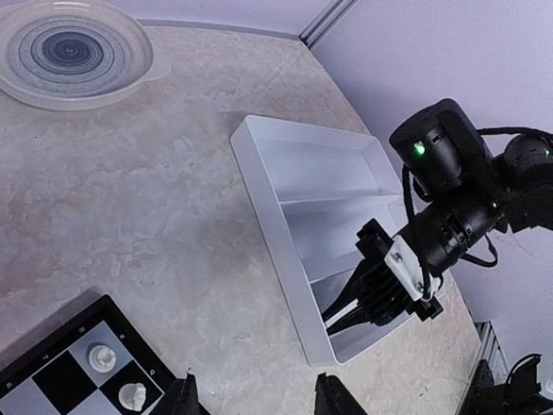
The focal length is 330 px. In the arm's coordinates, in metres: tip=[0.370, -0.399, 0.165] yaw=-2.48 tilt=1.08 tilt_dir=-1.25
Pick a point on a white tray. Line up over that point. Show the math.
White tray: at (317, 181)
Going straight down, the gripper lands at: (147, 393)
Offset right in the image ≈ 0.189 m
Offset up in the image ≈ 0.254 m
Image right, in the arm's axes = (cos(yaw), sin(yaw)) = (cos(-2.48), sin(-2.48)) = (-0.789, -0.614)
Image up, in the arm's axes = (-sin(yaw), cos(yaw)) = (0.614, -0.789)
Move = offset right × image right + offset up × image up = 0.189 × (-0.789, -0.614) + 0.254 × (0.614, -0.789) = (0.007, -0.316) m
New position = tip + move = (0.370, -0.399) + (0.007, -0.316) = (0.377, -0.715) m
Length of the move = √(0.007² + (-0.316)²) = 0.316 m
Lined up already (within 0.02 m)? 0.316 ≥ 0.02, so no
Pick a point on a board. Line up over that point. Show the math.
Board: at (48, 403)
Going straight down, the gripper lands at: (147, 393)
Offset right in the image ≈ -0.064 m
Offset up in the image ≈ -0.016 m
Image right, in the arm's axes = (cos(yaw), sin(yaw)) = (cos(-2.48), sin(-2.48)) = (-0.789, -0.614)
Image up, in the arm's axes = (-sin(yaw), cos(yaw)) = (0.614, -0.789)
Move = offset right × image right + offset up × image up = -0.064 × (-0.789, -0.614) + (-0.016) × (0.614, -0.789) = (0.041, 0.052) m
New position = tip + move = (0.370, -0.399) + (0.041, 0.052) = (0.411, -0.347) m
Length of the move = √(0.041² + 0.052²) = 0.066 m
Lined up already (within 0.02 m)? 0.066 ≥ 0.02, so no
